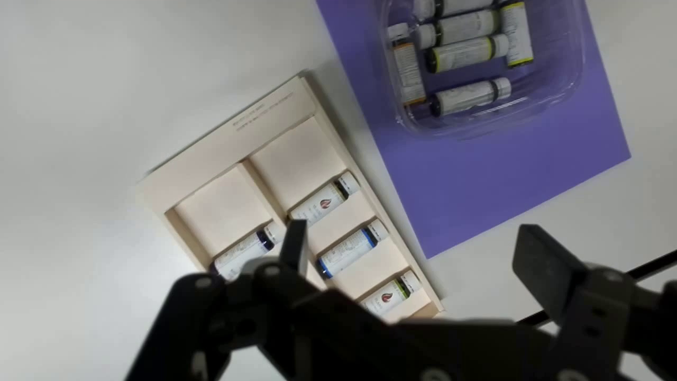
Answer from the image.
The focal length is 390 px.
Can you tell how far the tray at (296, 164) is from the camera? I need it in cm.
Approx. 39 cm.
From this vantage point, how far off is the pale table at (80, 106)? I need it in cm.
Approx. 37 cm.
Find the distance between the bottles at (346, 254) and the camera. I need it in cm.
Approx. 39 cm.
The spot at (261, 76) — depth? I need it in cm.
Approx. 38 cm.
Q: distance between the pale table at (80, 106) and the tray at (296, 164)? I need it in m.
Approx. 0.21 m.
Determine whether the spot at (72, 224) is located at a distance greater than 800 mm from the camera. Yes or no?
No.
